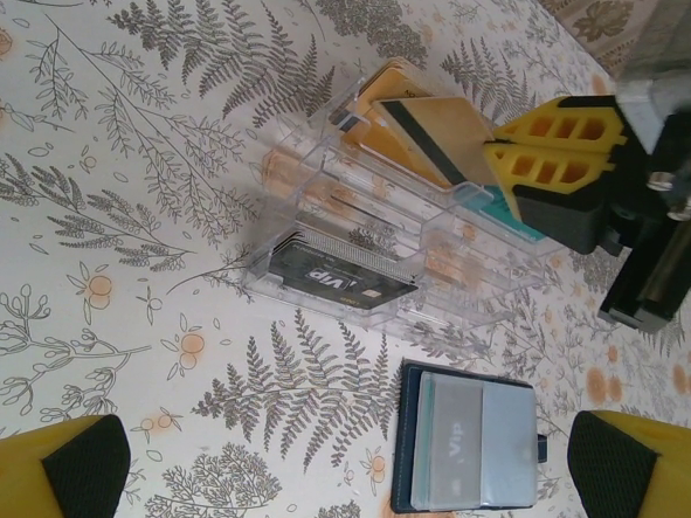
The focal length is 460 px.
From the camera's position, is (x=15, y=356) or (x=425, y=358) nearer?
(x=15, y=356)

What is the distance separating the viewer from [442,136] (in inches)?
9.16

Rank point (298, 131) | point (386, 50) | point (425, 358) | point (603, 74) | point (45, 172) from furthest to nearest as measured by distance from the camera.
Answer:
point (603, 74) > point (386, 50) > point (425, 358) > point (298, 131) > point (45, 172)

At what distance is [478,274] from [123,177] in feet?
0.97

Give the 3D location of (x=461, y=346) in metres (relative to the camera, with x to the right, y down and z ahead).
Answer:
(0.097, 0.074, 0.382)

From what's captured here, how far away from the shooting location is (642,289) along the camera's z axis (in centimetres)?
16.0

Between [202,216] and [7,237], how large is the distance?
9.8cm

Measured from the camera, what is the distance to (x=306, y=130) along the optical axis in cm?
33.0

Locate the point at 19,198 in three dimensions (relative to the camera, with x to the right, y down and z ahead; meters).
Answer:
(-0.162, -0.030, 0.222)

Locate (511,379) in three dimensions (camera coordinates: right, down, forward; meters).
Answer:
(0.151, 0.109, 0.412)

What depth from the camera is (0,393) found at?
0.20m

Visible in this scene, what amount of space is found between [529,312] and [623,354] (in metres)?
0.19

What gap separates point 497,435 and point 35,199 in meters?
0.36

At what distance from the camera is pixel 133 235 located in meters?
0.25

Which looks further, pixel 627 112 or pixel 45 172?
pixel 45 172

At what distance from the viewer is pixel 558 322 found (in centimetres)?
47.1

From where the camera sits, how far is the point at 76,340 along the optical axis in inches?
8.83

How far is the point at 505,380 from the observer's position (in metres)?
0.40

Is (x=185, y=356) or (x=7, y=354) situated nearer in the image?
(x=7, y=354)

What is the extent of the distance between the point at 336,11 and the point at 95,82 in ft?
0.67

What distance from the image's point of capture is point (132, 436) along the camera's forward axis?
231 millimetres

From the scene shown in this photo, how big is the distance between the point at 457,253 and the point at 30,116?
1.039 ft

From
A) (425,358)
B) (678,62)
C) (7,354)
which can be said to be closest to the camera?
(678,62)
